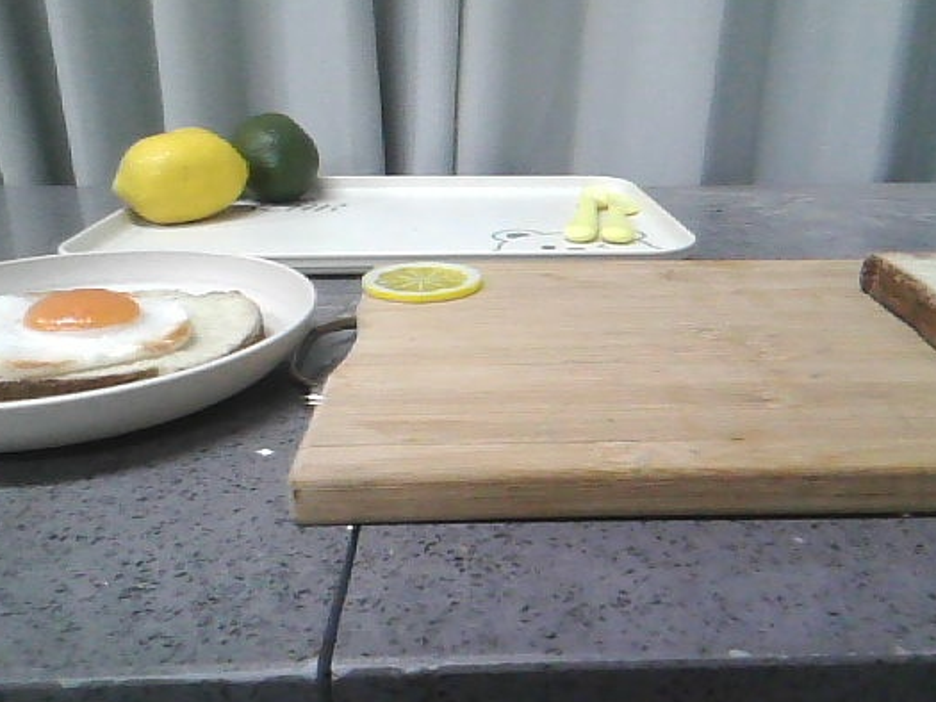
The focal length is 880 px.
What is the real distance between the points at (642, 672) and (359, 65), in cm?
67.2
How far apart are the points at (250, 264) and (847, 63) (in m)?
0.617
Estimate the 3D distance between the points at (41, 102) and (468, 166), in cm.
42.2
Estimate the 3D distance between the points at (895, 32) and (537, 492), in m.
0.708
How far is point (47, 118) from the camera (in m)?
0.859
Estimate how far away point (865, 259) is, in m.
0.413
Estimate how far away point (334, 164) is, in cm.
77.5
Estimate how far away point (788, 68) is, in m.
0.835
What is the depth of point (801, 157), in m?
0.847
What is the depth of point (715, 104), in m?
0.795
